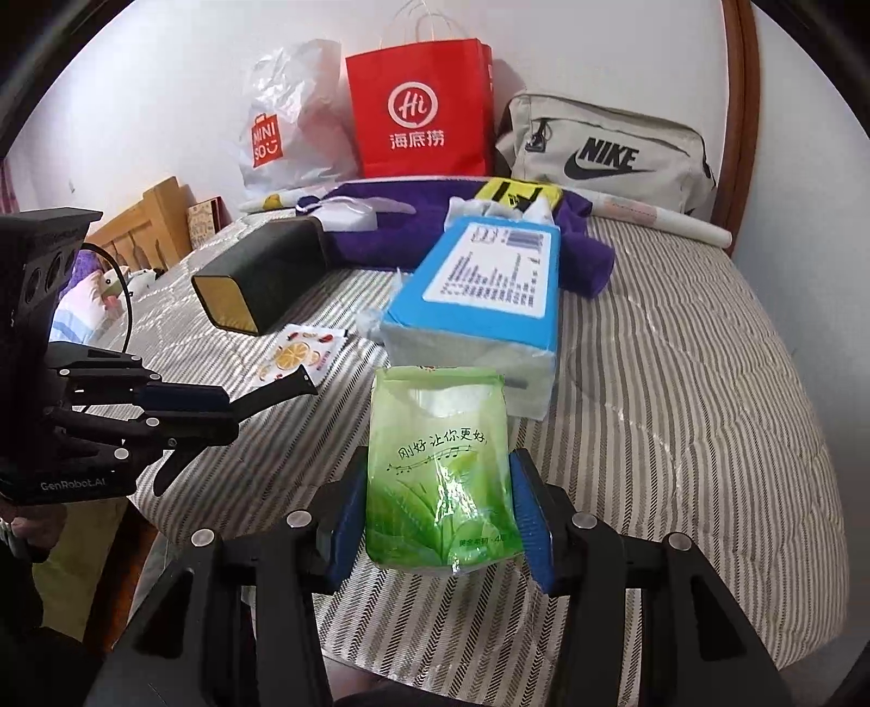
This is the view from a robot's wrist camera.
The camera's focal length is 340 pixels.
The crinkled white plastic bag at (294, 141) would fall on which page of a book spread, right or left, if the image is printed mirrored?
right
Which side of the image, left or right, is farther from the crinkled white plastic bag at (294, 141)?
right
